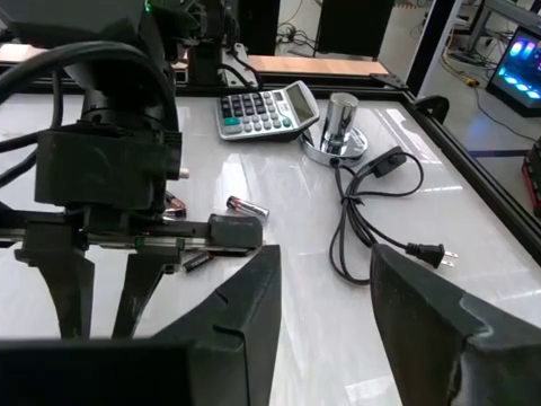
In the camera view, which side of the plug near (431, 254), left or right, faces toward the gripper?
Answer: left
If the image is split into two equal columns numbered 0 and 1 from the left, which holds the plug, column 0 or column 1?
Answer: column 1
